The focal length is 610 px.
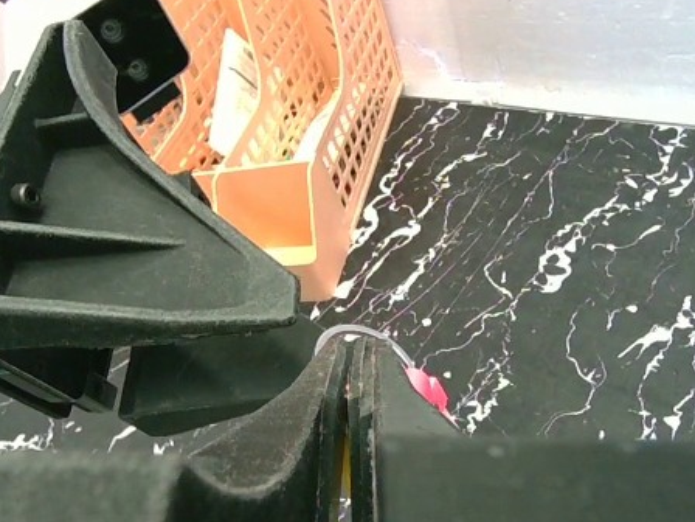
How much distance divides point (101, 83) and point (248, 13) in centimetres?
39.4

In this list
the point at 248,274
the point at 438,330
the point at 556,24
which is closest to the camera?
the point at 248,274

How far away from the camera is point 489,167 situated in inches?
20.77

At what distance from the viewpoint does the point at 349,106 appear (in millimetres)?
535

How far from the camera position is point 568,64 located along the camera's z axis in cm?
54.4

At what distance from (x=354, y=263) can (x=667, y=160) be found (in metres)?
0.259

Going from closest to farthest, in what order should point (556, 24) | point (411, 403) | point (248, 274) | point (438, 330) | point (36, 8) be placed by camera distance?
point (411, 403), point (248, 274), point (36, 8), point (438, 330), point (556, 24)

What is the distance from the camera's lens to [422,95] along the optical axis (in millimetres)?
650

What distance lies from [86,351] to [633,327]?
1.033 feet

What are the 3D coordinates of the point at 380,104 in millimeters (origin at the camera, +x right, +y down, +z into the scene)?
(34, -155, 614)

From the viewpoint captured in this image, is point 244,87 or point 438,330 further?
point 244,87

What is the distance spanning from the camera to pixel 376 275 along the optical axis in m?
0.476

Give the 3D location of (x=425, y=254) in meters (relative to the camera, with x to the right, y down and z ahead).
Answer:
(0.062, -0.005, 0.475)

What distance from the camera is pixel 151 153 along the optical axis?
2.093ft

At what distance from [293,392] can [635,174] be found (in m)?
0.435

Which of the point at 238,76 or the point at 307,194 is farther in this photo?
the point at 238,76

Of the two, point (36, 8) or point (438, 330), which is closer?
point (36, 8)

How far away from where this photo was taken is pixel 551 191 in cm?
47.9

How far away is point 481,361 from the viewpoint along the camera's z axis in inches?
15.29

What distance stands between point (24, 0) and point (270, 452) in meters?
0.215

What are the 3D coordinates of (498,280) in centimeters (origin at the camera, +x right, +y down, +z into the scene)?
(10.9, 1.4, 43.2)

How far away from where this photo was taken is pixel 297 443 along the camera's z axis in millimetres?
82

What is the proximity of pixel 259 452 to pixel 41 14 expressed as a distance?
19.8 centimetres
